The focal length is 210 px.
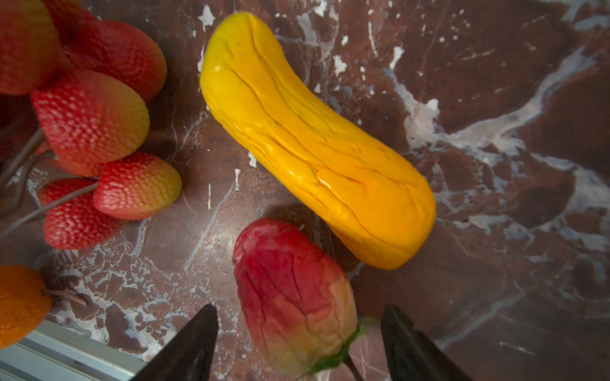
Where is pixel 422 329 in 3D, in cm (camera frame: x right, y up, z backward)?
(6.9, -7.1, -11.8)

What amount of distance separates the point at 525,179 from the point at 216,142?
0.536 ft

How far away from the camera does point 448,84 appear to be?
10.6 centimetres

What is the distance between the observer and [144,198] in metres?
0.11

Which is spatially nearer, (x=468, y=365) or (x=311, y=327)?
(x=311, y=327)

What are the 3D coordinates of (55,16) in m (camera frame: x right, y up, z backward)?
(-0.101, 0.069, -0.090)

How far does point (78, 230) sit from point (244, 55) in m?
0.12

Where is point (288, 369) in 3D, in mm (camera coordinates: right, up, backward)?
(-3, -64, -83)

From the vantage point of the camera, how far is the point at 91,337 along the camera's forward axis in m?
0.16

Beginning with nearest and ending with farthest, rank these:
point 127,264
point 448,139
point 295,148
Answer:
point 295,148 < point 448,139 < point 127,264

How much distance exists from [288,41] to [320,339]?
13.6 cm

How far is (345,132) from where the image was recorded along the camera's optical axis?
83 millimetres

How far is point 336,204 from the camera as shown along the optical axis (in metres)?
0.08

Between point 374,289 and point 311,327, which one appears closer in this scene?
point 311,327

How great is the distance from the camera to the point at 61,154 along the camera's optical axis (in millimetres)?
93

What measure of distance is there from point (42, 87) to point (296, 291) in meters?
0.12

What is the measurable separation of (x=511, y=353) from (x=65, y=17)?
0.26 m

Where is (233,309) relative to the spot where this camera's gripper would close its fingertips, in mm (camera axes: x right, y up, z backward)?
(-40, -20, -44)

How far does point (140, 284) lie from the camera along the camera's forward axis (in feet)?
0.49

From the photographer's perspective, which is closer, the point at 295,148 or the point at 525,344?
the point at 295,148

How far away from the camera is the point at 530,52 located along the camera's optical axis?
0.10m

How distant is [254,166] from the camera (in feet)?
0.42

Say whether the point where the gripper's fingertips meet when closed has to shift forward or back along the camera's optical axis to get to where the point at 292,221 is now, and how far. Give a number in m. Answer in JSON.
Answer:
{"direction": "forward", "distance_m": 0.032}

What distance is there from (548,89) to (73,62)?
222 millimetres

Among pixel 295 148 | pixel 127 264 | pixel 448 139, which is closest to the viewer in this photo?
pixel 295 148

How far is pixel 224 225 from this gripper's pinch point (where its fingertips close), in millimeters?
67

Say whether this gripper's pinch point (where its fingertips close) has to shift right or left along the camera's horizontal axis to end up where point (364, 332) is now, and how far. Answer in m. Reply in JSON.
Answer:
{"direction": "right", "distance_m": 0.040}
